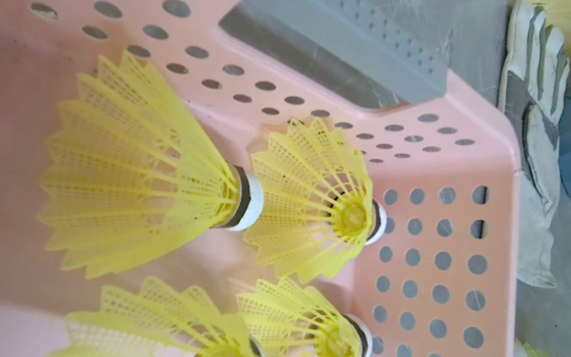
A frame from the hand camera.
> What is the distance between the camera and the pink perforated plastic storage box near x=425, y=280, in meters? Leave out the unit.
0.195
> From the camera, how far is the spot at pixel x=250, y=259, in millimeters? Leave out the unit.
180
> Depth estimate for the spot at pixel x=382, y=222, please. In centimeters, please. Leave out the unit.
20.7
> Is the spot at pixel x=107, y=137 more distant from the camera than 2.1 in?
Yes.
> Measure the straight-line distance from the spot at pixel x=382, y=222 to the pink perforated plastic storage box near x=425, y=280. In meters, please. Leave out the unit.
0.033
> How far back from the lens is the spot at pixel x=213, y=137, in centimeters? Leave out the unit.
17.3
